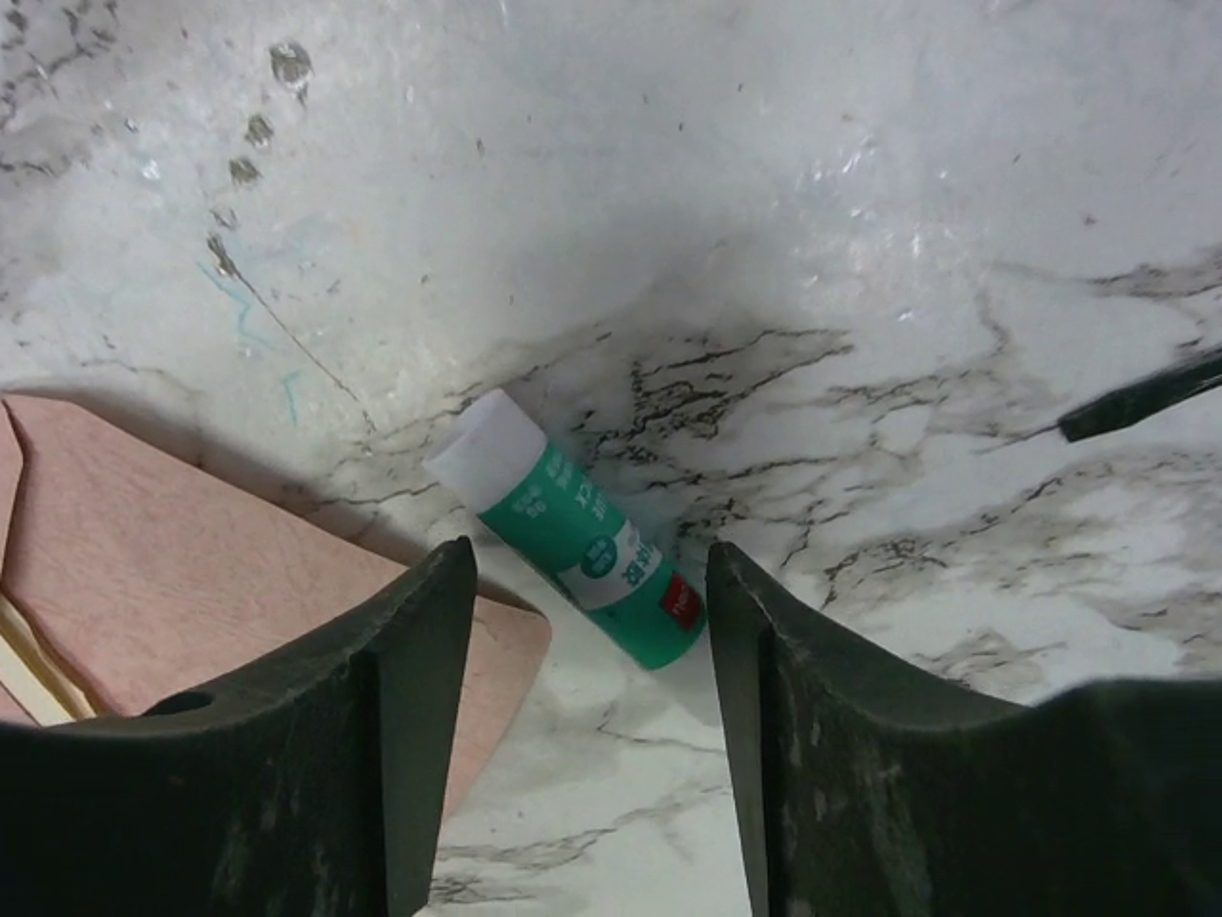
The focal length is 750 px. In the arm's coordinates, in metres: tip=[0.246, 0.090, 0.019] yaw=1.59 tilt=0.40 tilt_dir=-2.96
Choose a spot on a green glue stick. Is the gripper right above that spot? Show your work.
Green glue stick: pixel (573, 533)
Spot straight below the gripper: (587, 562)
Error right in the image ≈ -0.001 m
Error up in the image ≈ 0.014 m
Image right, in the arm's axes = (cos(yaw), sin(yaw)) = (cos(1.59), sin(1.59)) = (-0.019, 1.000)
Image up, in the arm's axes = (-sin(yaw), cos(yaw)) = (-1.000, -0.019)
Move = error right * image right + error up * image up = -0.001 * (-0.019, 1.000) + 0.014 * (-1.000, -0.019) = (-0.014, -0.001) m
New position = tip + move = (0.246, 0.090) + (-0.014, -0.001) = (0.232, 0.089) m
Length of the move = sqrt((-0.014)^2 + (-0.001)^2) = 0.014 m
Lined up (within 0.02 m)? 0.014 < 0.02, so yes
